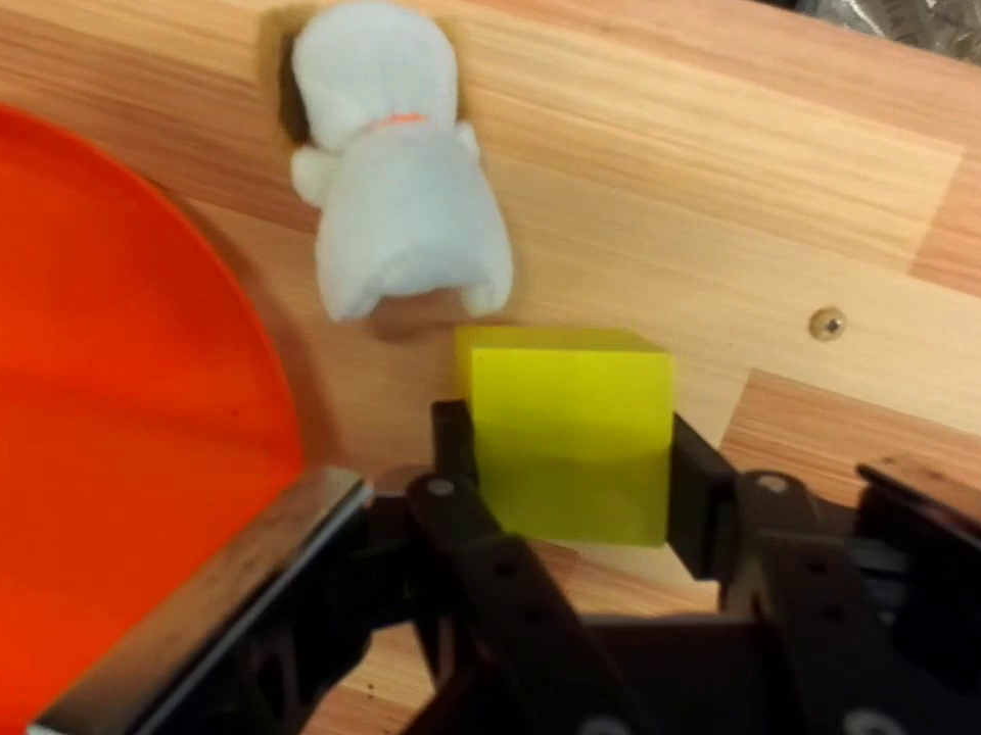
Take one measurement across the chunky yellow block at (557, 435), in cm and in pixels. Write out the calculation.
True size ~ 3.9 cm
Edges: (475, 433), (671, 438)
Size in pixels = sqrt((671 - 475)**2 + (438 - 433)**2) = 196 px
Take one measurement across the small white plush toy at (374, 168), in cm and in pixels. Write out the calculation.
True size ~ 4.1 cm
Edges: (295, 188), (476, 143)
Size in pixels = sqrt((476 - 295)**2 + (188 - 143)**2) = 187 px
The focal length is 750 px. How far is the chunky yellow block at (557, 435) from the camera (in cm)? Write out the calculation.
Depth = focal length * true size / size in pixels = 750 * 3.9 / 196 = 14.9 cm
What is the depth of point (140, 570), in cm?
21.3
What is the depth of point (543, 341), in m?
0.163
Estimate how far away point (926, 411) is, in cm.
18.9
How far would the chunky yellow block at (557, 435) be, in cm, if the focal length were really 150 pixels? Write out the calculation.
Depth = focal length * true size / size in pixels = 150 * 3.9 / 196 = 3.0 cm
